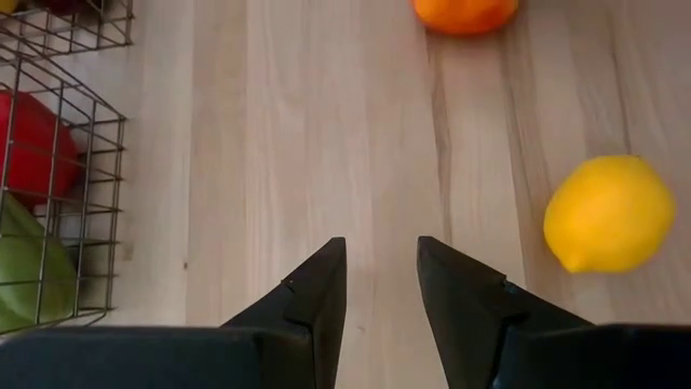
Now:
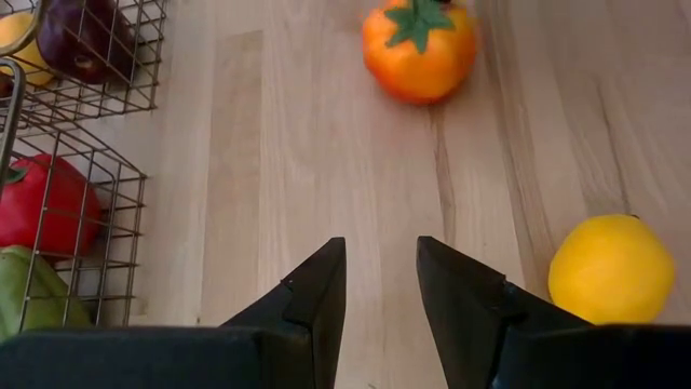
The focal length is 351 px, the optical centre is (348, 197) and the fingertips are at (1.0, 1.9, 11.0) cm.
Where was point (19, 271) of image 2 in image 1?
out of view
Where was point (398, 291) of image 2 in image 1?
[391, 247]
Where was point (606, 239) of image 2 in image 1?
[606, 180]
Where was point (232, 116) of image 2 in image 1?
[216, 52]
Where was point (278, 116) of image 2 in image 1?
[265, 52]
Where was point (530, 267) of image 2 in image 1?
[526, 210]
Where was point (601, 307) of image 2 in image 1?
[598, 249]
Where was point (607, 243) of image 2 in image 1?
[607, 184]
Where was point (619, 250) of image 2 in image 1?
[619, 191]
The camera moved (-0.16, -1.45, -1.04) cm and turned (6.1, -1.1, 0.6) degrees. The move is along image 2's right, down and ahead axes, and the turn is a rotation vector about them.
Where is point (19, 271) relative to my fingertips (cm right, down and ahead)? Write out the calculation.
In image 1: out of view, so can't triangulate
Depth by eye ≈ 22.3 cm
Right of the camera ≈ -21.2 cm
Down from the camera ≈ 4.8 cm
Offset = (right, down, depth) - fingertips = (-21.2, 4.8, 22.3) - (1.0, 1.9, 11.0) = (-22.2, 2.9, 11.3) cm
Would the fingertips close on that exact spot? no
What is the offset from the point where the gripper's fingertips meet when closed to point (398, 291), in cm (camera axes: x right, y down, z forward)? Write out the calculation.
In image 1: (391, 247)
Lens distortion: small
With the camera's turn undone = (391, 247) rotated by (-6.1, 1.1, -0.6) degrees = (400, 286)
Shift in y = 286 - 291 = -5 px, too small to triangulate
Depth by eye ≈ 24.1 cm
Right of the camera = (x - centre x) × depth / focal length = (398 - 348) × 24.1 / 351 = 3.4 cm
Down from the camera = (y - centre y) × depth / focal length = (291 - 197) × 24.1 / 351 = 6.5 cm
Offset = (right, down, depth) - fingertips = (3.4, 6.5, 24.1) - (1.0, 1.9, 11.0) = (2.4, 4.6, 13.1) cm
Would the fingertips close on that exact spot? no
